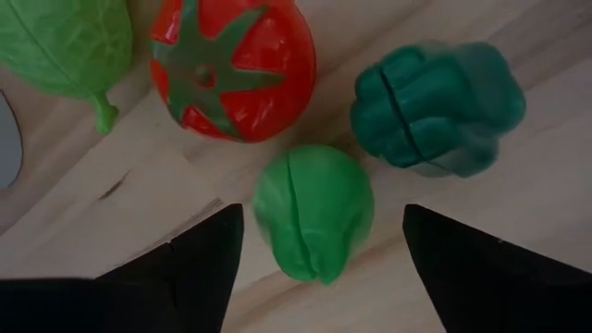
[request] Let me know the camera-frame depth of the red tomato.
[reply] about 8.2 centimeters
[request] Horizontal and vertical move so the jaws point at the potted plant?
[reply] left by 8.4 centimeters and up by 6.1 centimeters
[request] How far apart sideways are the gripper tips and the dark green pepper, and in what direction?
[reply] right by 2.3 centimeters
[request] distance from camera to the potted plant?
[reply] about 9.4 centimeters
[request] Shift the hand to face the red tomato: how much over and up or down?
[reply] left by 2.8 centimeters and up by 5.3 centimeters
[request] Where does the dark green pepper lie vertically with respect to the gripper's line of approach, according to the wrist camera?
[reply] up by 4.5 centimeters
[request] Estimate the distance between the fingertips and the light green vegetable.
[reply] about 1.8 centimeters
